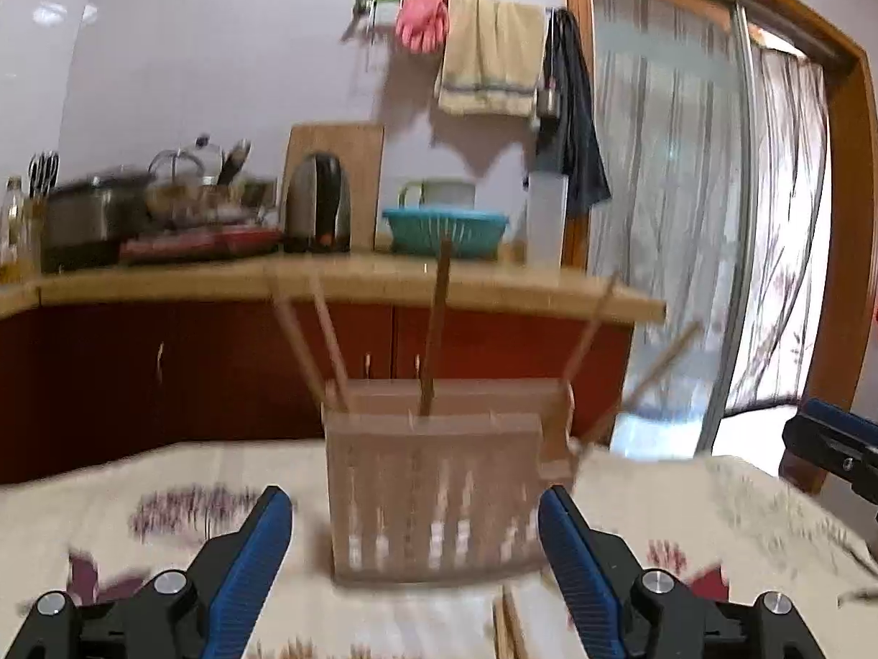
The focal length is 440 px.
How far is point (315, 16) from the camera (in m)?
0.911
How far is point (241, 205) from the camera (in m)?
0.825
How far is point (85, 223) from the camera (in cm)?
74.0
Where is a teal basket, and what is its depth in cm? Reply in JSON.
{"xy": [418, 228], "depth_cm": 88.6}
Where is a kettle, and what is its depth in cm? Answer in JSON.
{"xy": [318, 186], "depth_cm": 82.5}
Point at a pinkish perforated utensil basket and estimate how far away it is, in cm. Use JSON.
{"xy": [430, 501], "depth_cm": 28.2}
